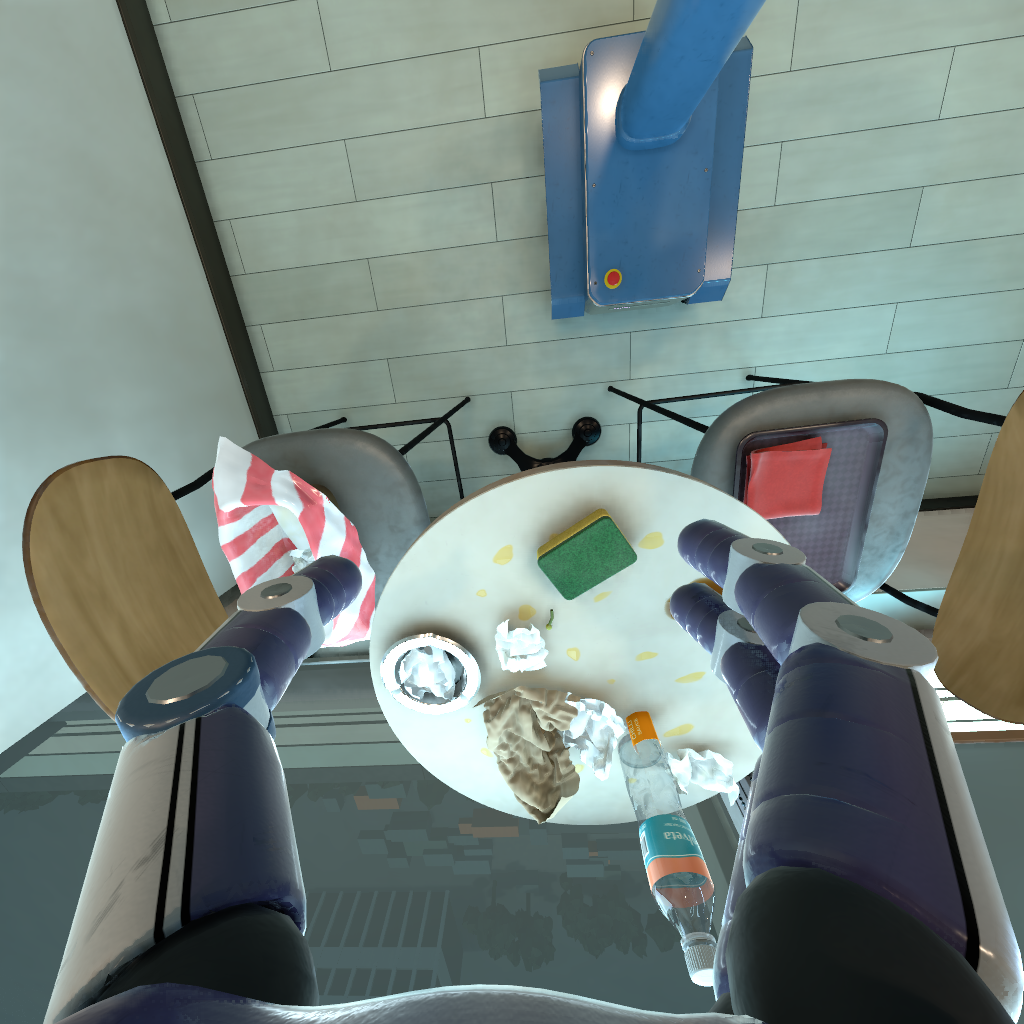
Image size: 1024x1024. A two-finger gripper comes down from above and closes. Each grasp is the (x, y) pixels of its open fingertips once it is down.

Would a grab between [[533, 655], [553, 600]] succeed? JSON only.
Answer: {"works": false, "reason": "finger_hits_object"}

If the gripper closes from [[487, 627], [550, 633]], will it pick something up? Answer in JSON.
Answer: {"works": true}

